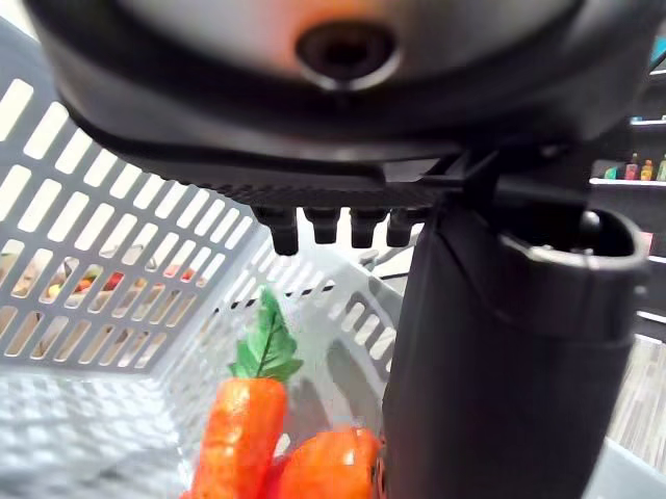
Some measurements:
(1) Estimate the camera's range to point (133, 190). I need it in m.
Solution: 0.202
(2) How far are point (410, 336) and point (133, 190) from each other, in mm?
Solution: 214
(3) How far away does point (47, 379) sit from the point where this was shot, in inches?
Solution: 8.4
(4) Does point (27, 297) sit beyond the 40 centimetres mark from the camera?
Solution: nope
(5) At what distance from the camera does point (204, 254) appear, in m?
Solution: 0.250
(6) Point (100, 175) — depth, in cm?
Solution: 18.9
